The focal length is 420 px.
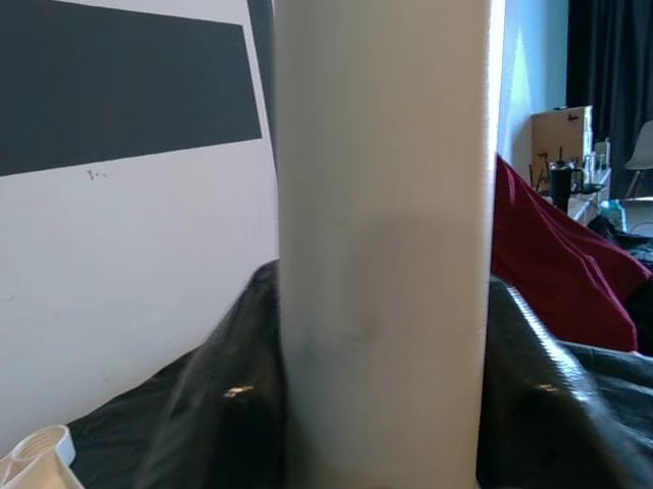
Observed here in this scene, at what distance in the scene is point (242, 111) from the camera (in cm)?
86.8

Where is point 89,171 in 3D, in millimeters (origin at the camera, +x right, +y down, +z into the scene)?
(-380, -114, 633)

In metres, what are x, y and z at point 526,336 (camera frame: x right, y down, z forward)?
(0.029, 0.014, 0.062)

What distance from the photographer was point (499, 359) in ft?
0.198

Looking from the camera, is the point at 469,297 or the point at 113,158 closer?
the point at 469,297

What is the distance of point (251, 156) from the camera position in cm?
88.5

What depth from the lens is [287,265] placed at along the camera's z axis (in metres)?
0.062

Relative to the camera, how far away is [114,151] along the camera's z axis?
0.668 metres

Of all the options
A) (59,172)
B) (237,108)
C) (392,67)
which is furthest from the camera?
(237,108)

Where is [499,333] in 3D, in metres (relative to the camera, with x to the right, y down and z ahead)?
(0.025, 0.014, 0.063)

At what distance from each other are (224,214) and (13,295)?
378mm

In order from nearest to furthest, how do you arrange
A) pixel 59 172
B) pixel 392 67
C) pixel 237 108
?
pixel 392 67 → pixel 59 172 → pixel 237 108

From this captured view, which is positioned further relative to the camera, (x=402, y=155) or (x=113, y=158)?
(x=113, y=158)

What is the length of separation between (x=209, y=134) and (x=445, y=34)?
32.41 inches

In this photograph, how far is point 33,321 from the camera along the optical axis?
587 millimetres

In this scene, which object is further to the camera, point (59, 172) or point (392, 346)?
point (59, 172)

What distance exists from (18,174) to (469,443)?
691 millimetres

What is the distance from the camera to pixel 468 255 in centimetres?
5.9

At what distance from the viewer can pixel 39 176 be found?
58.1 centimetres

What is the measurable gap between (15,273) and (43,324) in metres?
0.084

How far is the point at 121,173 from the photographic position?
0.674 metres

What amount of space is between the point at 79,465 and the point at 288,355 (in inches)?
22.32
